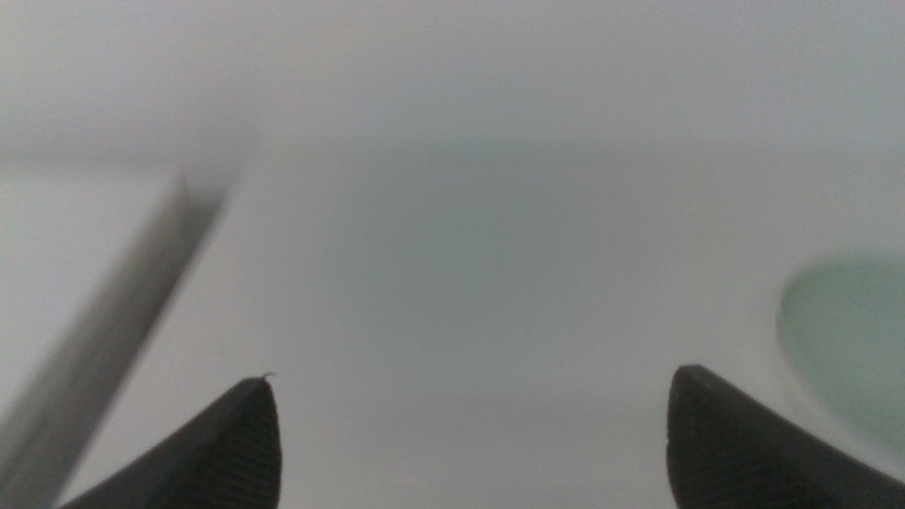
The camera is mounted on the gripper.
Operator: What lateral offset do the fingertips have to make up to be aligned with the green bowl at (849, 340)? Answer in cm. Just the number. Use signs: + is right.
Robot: 24.8
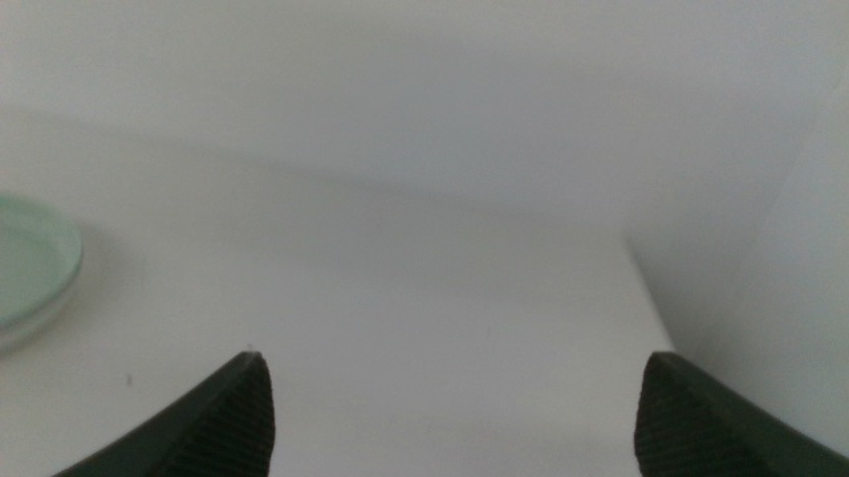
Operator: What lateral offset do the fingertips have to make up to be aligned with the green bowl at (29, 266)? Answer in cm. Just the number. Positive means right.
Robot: -27.0
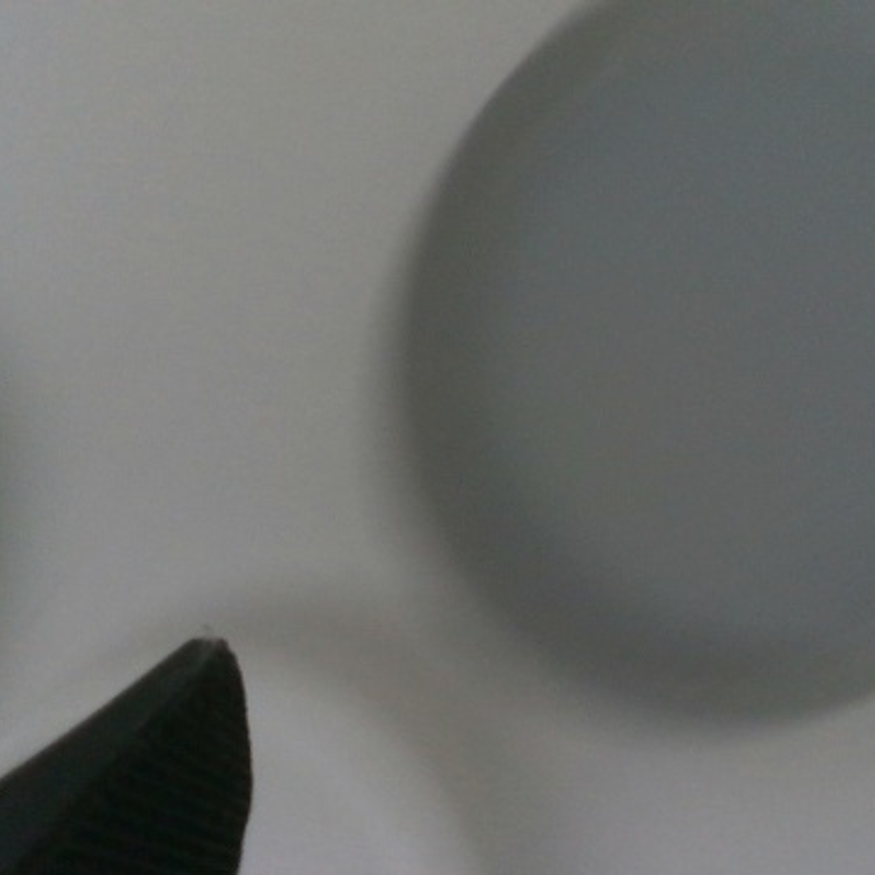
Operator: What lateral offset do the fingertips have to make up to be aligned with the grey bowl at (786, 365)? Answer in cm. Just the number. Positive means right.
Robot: 5.8
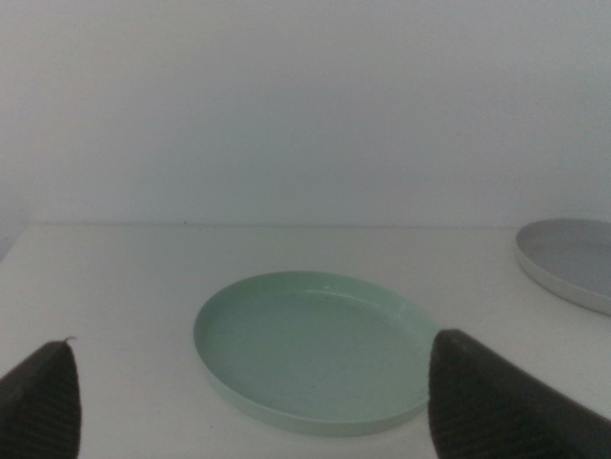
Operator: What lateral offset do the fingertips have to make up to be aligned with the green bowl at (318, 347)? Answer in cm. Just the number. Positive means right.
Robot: 6.0
